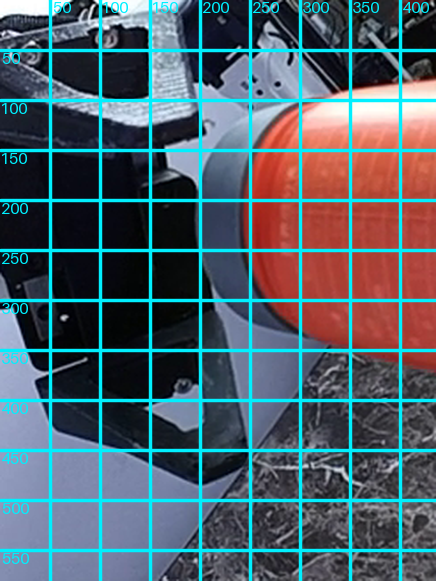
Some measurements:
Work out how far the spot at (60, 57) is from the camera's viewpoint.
Roughly 152mm
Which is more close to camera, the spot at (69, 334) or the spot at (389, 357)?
The spot at (389, 357)
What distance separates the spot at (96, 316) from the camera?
Roughly 203mm
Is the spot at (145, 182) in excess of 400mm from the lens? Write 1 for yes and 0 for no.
0
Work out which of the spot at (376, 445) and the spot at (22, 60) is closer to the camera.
The spot at (22, 60)
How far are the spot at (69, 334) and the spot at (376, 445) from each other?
Roughly 410mm
